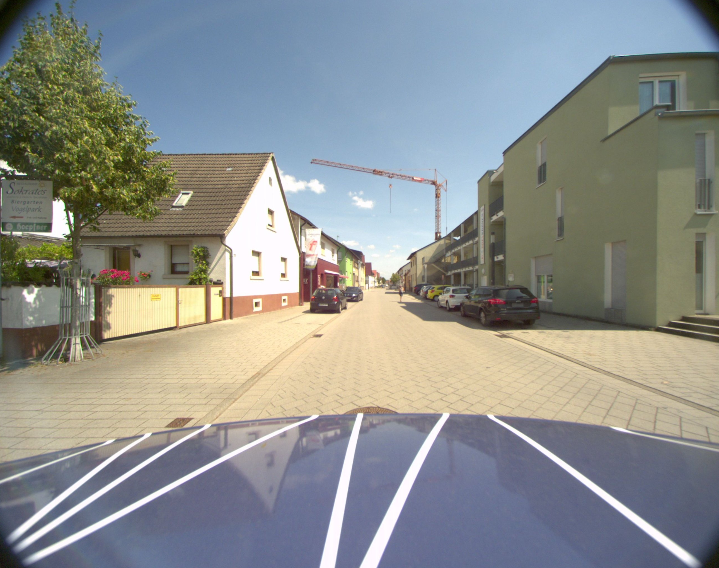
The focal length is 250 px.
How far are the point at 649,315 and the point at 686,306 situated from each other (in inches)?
33.5

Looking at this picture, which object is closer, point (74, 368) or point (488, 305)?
point (74, 368)

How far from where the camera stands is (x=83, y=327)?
5.84m

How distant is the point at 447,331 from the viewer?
30.2ft

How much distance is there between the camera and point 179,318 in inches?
339

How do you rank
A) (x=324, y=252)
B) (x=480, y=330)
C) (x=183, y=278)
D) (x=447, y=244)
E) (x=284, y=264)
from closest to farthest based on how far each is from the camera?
(x=480, y=330) → (x=183, y=278) → (x=284, y=264) → (x=324, y=252) → (x=447, y=244)

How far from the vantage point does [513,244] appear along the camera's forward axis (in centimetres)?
1569

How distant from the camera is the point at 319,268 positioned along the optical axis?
2317 centimetres

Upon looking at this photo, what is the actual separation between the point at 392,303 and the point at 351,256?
2477 centimetres

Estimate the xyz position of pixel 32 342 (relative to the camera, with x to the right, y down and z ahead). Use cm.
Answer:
(-665, 120, 518)

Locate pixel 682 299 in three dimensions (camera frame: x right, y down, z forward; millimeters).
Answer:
(9289, 458, 7243)

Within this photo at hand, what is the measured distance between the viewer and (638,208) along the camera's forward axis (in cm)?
792

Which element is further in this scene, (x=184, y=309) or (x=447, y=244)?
(x=447, y=244)

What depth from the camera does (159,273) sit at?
10.6m

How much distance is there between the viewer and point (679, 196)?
7.25 m

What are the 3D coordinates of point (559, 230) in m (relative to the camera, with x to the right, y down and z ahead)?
(9.16, -2.42, 11.60)

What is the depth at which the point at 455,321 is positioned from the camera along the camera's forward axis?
11850 mm

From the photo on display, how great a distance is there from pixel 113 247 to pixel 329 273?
59.7 ft

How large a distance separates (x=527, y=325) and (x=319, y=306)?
30.8 ft

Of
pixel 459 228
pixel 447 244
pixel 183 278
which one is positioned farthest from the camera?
pixel 447 244

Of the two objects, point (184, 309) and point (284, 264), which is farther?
point (284, 264)

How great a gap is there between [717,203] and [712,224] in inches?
23.6

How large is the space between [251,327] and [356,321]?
4528 mm
